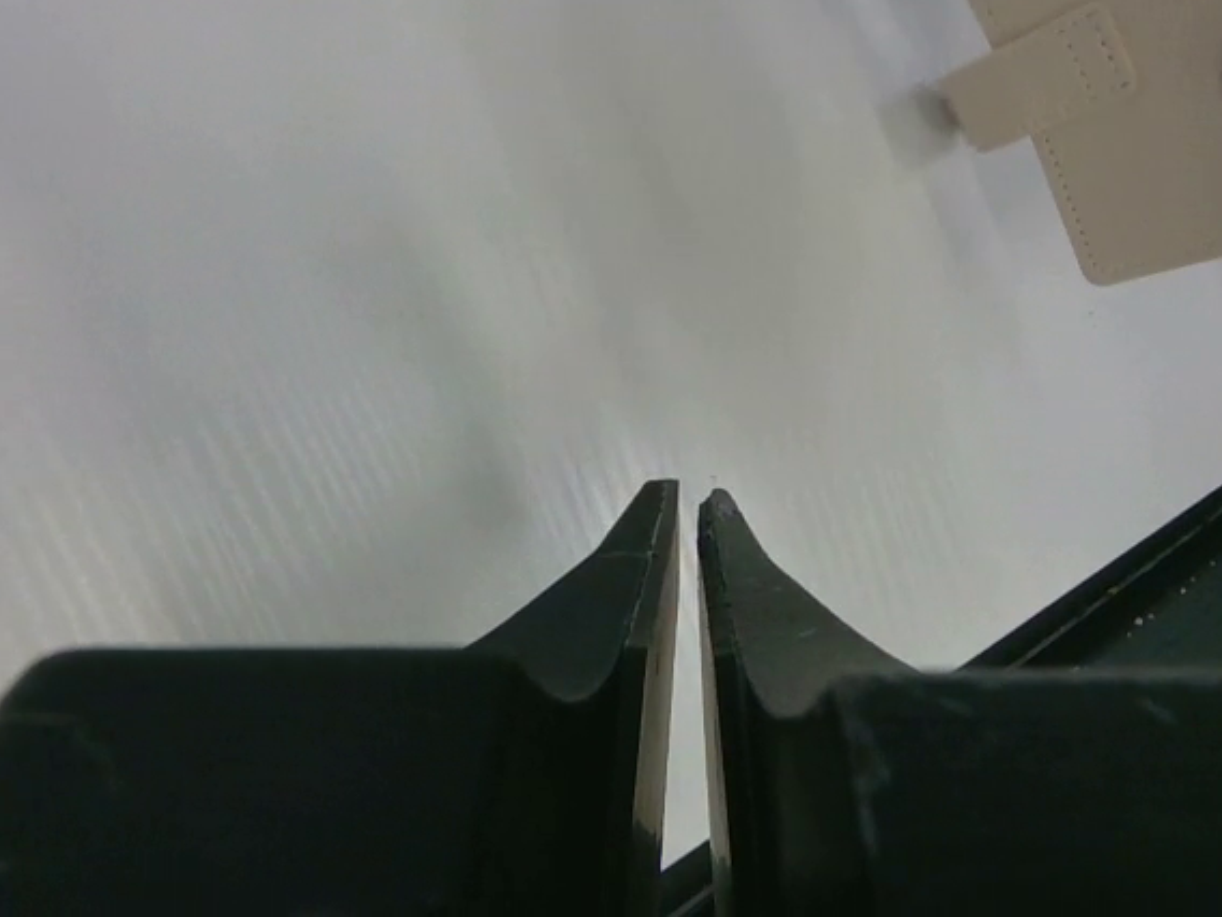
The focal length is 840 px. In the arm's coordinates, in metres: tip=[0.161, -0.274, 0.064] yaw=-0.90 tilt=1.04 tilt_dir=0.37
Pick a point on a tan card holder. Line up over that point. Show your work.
Tan card holder: at (1124, 1)
Spot straight below the gripper: (586, 504)
Gap right in the picture ≈ 0.090 m
Gap up in the picture ≈ 0.104 m
Picture right, in the arm's axes = (cos(yaw), sin(yaw)) = (cos(-0.90), sin(-0.90)) = (0.622, -0.783)
Picture up, in the arm's axes = (-sin(yaw), cos(yaw)) = (0.783, 0.622)
Move = gap right × picture right + gap up × picture up = 0.090 × (0.622, -0.783) + 0.104 × (0.783, 0.622) = (0.137, -0.006) m
Goal = tip + move = (0.161, -0.274) + (0.137, -0.006) = (0.298, -0.280) m
Length of the move = √(0.137² + (-0.006)²) = 0.137 m
Already lined up (within 0.02 m)? 0.137 ≥ 0.02, so no
